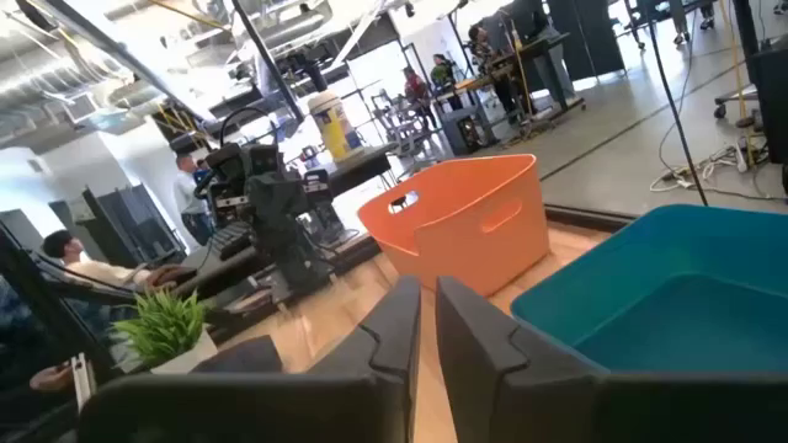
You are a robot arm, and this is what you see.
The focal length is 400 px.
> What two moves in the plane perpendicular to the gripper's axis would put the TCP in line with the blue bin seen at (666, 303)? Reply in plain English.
It's 0.222 meters right and 0.125 meters down.
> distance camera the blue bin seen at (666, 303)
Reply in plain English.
Estimated at 0.335 meters.
